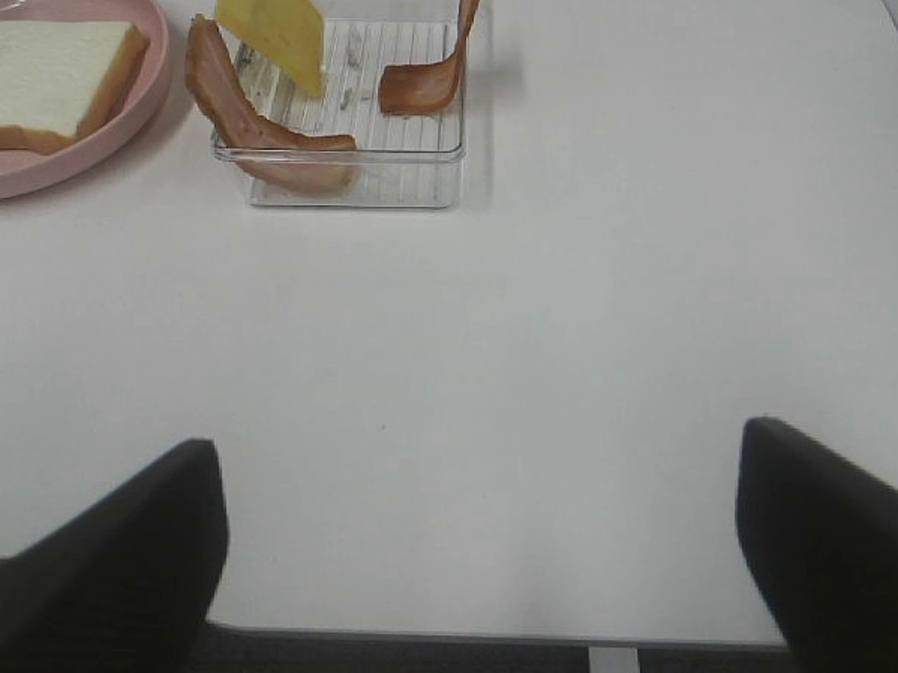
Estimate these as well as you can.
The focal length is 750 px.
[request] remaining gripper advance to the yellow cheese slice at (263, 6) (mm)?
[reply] Around 383 mm forward.
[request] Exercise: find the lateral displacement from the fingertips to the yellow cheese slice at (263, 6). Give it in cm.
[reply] About 11.6 cm to the left, I think.
